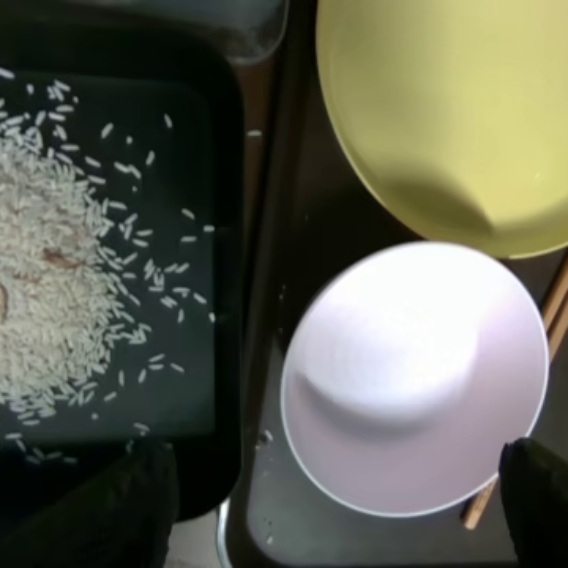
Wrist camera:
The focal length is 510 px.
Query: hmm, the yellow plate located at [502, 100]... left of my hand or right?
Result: Easy: right.
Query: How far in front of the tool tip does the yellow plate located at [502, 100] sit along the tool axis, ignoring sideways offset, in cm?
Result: 19.4cm in the pointing direction.
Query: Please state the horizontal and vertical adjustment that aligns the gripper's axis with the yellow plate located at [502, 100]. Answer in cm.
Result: It's 8.1cm to the right and 4.3cm up.
